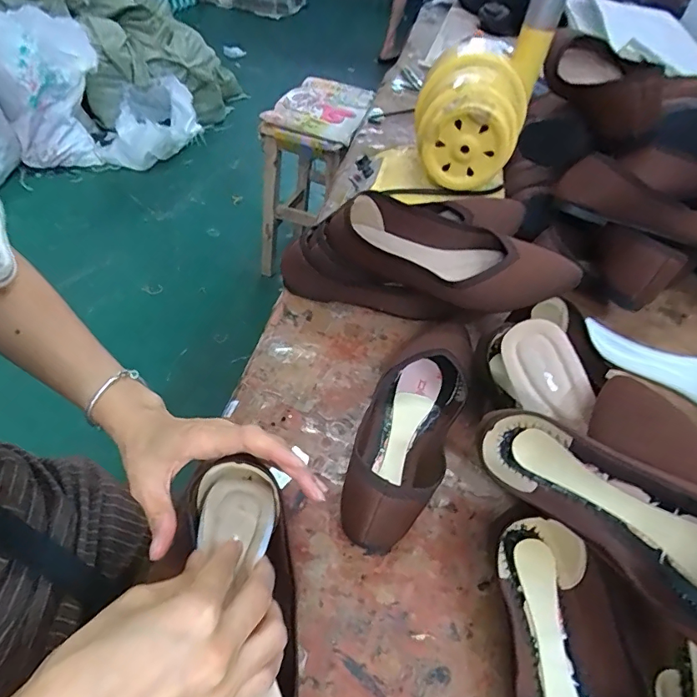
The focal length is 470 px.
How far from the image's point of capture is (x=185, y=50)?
2313 millimetres

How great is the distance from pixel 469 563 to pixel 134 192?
6.874 ft

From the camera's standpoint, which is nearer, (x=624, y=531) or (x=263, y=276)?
(x=624, y=531)

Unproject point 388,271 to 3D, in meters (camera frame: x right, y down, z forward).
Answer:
(0.039, -0.076, 0.486)

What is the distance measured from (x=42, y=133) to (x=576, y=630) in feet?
7.835

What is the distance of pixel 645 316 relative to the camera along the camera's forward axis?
1.956ft

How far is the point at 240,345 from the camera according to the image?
4.846ft

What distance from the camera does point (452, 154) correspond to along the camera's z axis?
541 mm

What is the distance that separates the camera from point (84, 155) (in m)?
2.075

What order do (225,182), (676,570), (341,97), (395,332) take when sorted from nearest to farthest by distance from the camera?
(676,570), (395,332), (341,97), (225,182)

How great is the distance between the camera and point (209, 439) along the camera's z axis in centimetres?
31.1

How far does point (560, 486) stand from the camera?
33.9cm

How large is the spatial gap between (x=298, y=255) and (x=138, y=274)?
1.334m

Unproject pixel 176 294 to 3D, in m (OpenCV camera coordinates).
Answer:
(-0.587, -0.181, 1.599)

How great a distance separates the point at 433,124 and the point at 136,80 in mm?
2275

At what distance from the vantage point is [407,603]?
0.335 metres

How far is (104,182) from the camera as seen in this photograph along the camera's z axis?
202.9 centimetres

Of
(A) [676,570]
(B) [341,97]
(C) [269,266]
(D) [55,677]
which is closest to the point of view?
(D) [55,677]

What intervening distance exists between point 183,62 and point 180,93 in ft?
0.648

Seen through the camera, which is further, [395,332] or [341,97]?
[341,97]

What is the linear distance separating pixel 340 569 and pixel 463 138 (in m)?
0.447

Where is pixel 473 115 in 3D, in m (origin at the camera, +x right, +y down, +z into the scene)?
(0.126, -0.236, 0.509)

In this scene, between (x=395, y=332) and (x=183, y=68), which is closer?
(x=395, y=332)
